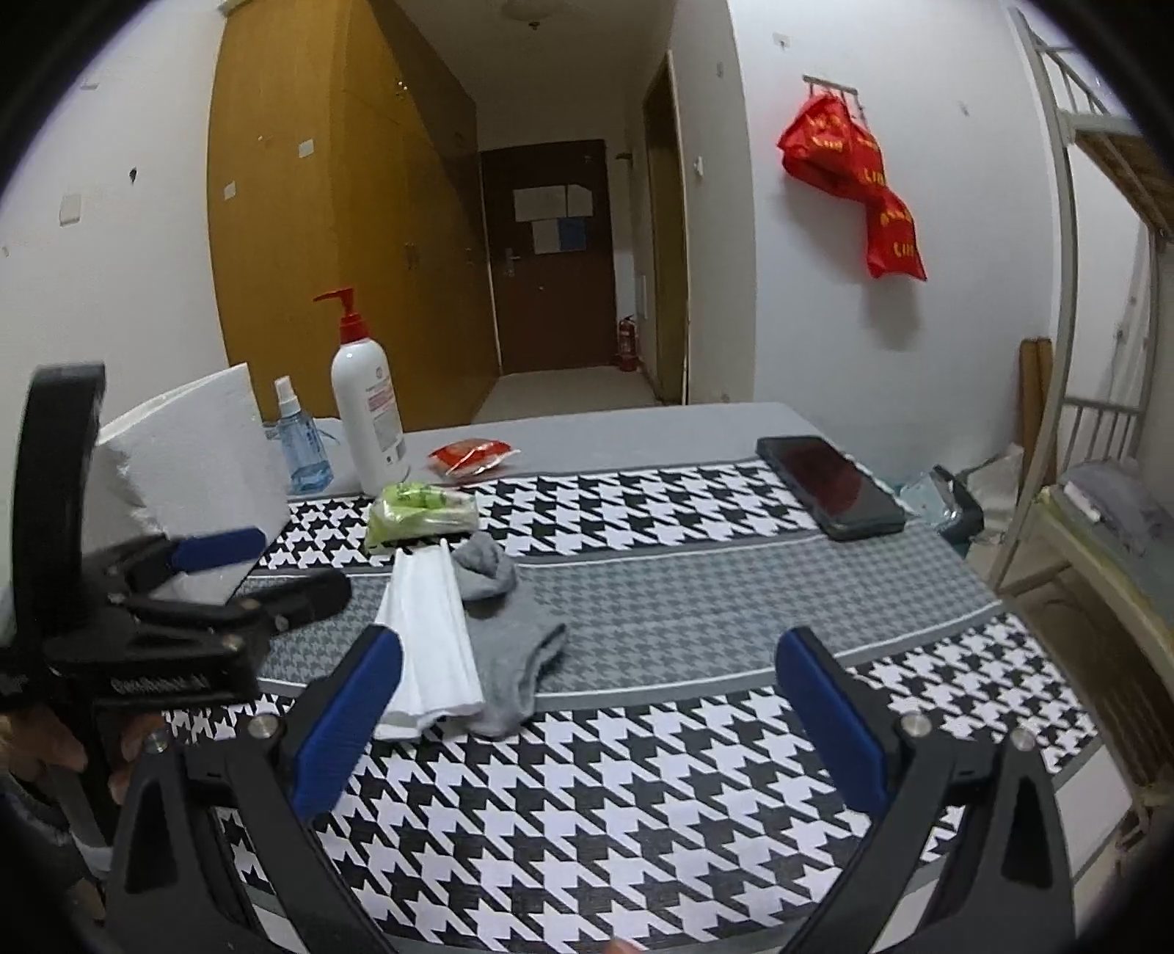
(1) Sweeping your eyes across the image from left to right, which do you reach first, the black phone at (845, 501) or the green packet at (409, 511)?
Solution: the green packet
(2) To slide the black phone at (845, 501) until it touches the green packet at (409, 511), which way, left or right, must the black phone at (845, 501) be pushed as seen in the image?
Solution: left
